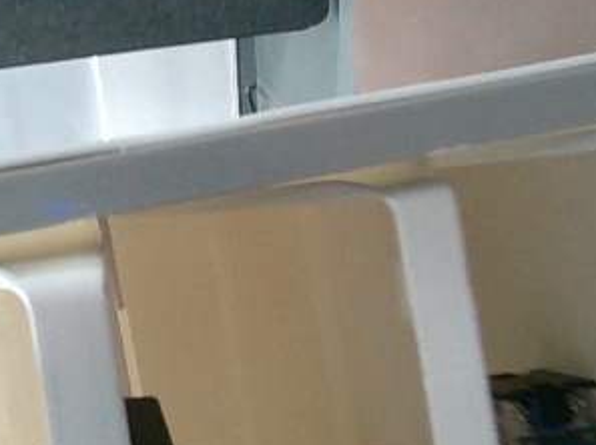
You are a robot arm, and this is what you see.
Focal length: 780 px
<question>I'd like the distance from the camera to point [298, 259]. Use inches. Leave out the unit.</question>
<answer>9.3</answer>
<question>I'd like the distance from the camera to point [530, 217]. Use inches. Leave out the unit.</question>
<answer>9.5</answer>
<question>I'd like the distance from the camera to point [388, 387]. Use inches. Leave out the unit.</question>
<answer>7.3</answer>
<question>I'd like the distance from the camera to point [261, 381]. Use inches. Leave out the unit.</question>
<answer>9.6</answer>
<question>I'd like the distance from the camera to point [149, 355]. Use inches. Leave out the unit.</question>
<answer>9.4</answer>
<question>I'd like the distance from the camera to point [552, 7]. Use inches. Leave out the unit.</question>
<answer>14.9</answer>
